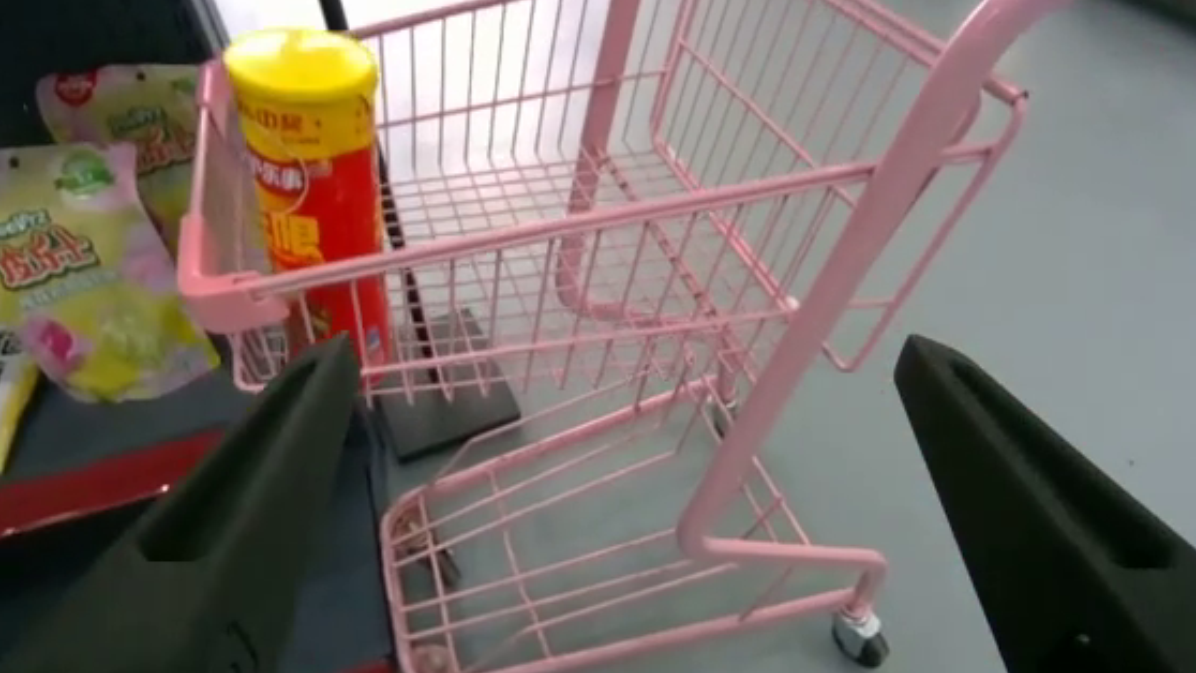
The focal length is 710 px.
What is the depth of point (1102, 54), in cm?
211.2
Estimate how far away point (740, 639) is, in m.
0.989
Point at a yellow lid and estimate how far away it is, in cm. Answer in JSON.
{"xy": [294, 63], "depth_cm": 32.0}
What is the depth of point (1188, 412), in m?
1.261
